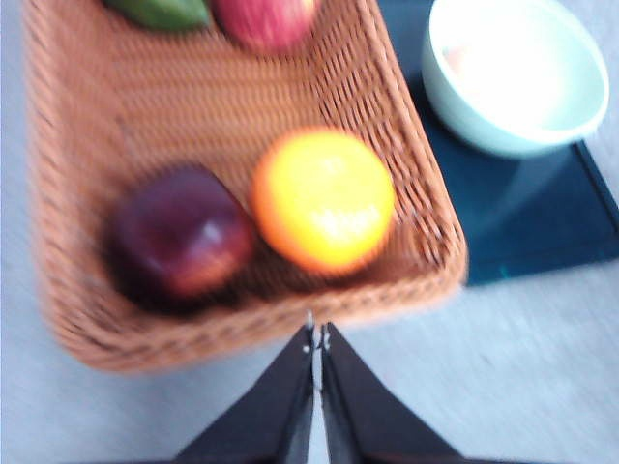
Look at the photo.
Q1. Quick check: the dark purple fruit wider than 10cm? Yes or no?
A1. No

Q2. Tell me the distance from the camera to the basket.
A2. ~27cm

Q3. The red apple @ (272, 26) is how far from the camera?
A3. ~27cm

